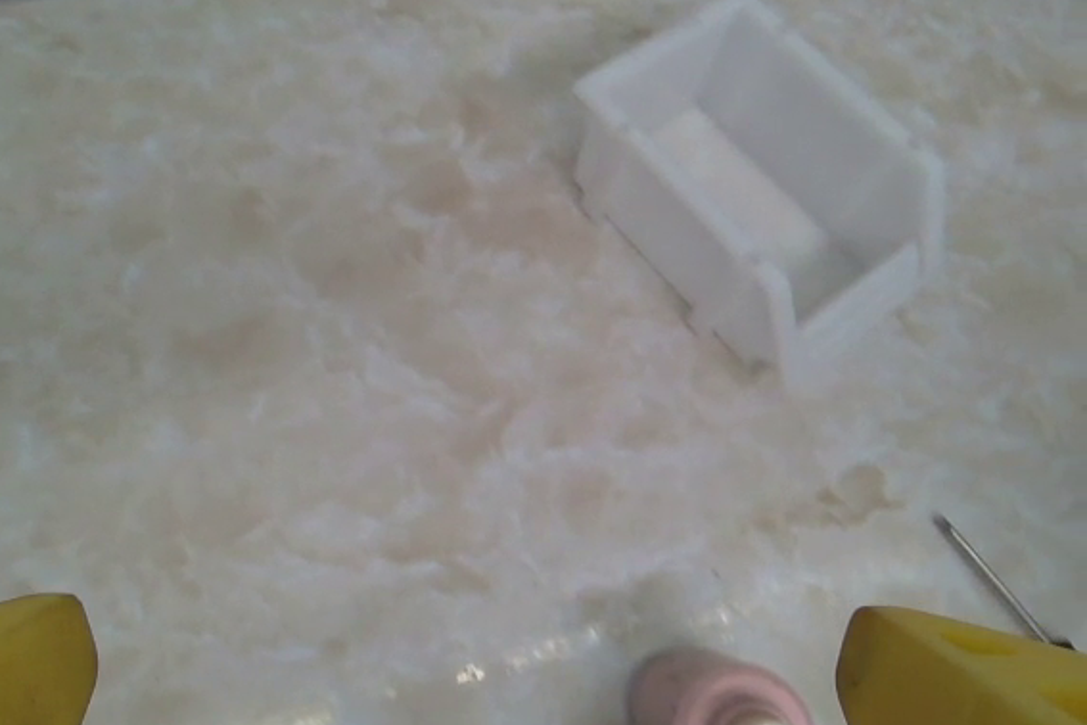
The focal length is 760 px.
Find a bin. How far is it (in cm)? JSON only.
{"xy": [685, 234], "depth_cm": 37.5}
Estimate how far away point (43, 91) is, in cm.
45.5
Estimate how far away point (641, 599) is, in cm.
36.0
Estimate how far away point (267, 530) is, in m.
0.364
